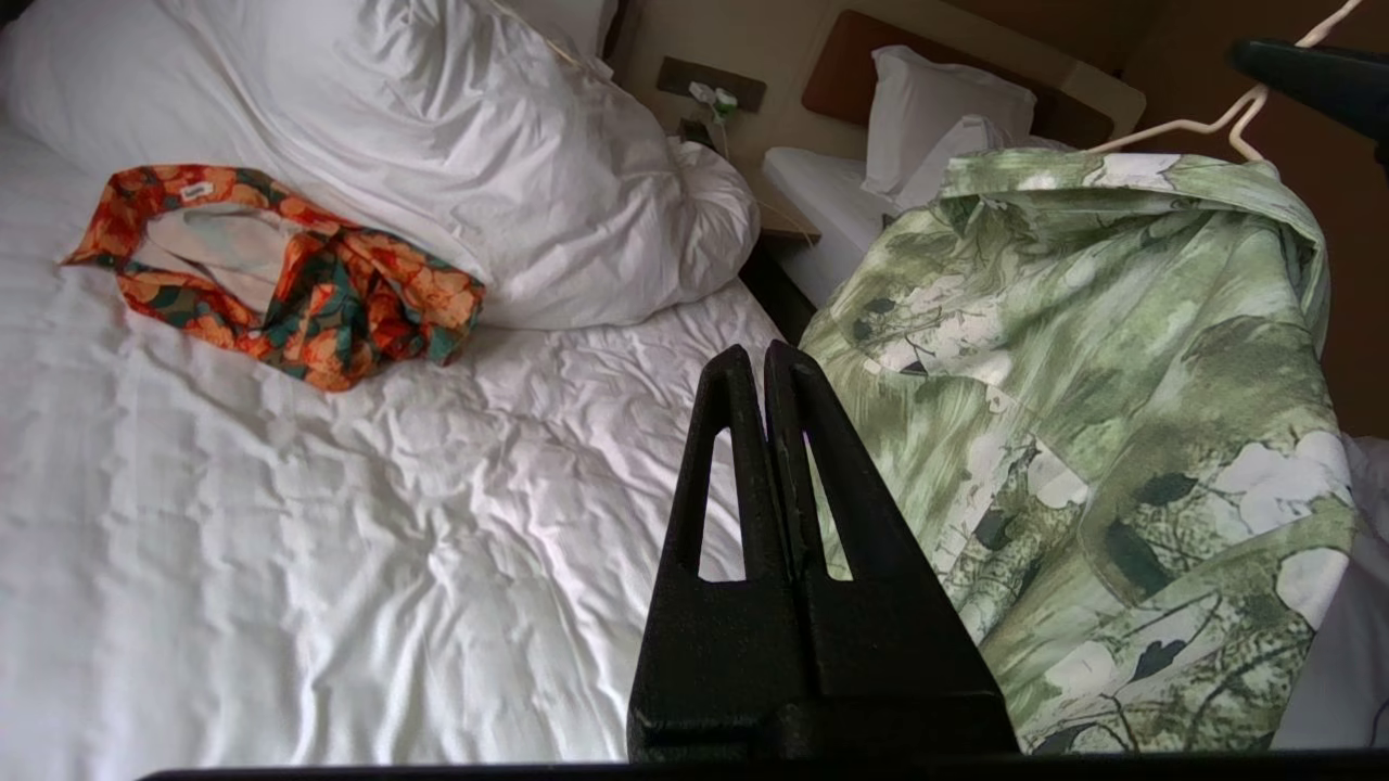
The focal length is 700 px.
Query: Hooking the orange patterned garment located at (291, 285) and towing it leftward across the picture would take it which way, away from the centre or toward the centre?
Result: away from the centre
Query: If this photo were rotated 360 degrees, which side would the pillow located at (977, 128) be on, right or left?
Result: right
